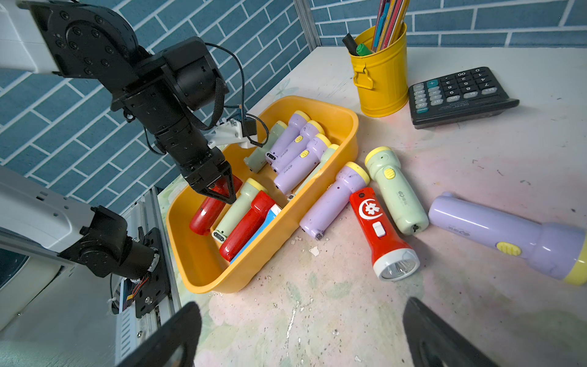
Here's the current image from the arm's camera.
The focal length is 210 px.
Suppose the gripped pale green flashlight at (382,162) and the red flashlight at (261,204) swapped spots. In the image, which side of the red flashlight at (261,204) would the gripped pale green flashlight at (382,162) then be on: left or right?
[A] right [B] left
[B] left
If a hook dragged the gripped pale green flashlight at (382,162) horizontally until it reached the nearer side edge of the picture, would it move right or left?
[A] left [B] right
[B] right
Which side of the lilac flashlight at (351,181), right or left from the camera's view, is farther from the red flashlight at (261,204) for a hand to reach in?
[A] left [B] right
[B] right
